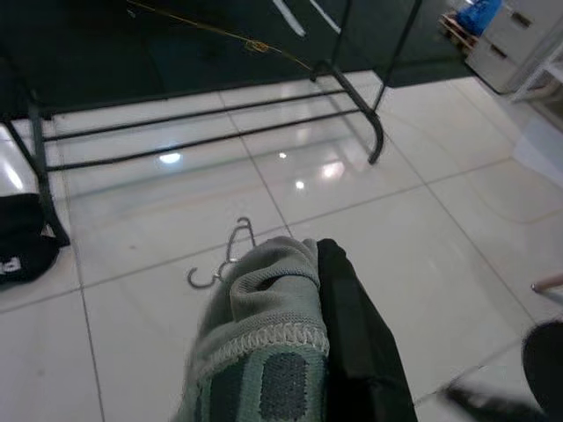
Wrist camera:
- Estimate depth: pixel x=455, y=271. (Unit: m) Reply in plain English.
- Pixel x=455, y=271 has a depth from the camera of 1.049 m.
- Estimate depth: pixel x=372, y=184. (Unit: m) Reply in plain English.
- Pixel x=372, y=184 has a depth from the camera of 1.176 m.
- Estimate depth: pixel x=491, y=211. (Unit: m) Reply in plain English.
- Pixel x=491, y=211 has a depth from the camera of 1.213 m.
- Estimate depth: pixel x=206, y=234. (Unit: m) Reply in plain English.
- Pixel x=206, y=234 has a depth from the camera of 0.955 m.
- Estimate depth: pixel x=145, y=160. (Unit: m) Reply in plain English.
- Pixel x=145, y=160 has a depth from the camera of 1.058 m.
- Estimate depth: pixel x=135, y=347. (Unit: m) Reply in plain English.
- Pixel x=135, y=347 has a depth from the camera of 0.773 m.
